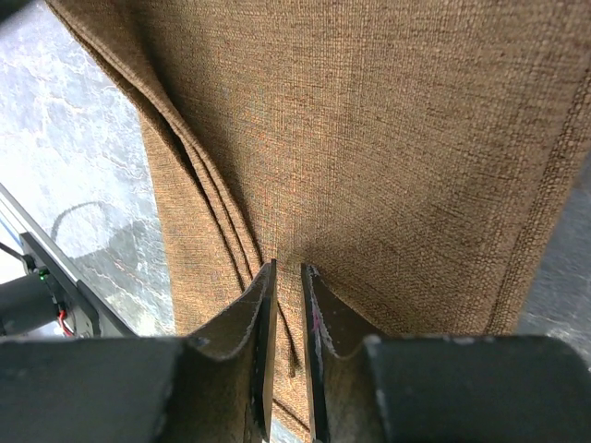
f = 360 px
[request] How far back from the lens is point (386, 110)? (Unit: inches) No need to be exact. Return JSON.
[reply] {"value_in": 4}
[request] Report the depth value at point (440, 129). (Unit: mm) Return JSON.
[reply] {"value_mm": 97}
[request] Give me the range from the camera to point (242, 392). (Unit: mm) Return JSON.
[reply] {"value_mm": 51}
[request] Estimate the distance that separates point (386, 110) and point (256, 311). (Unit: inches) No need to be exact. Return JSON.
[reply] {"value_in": 3}
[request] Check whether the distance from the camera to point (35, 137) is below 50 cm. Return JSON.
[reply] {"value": true}
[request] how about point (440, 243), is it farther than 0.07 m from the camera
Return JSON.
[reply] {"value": true}
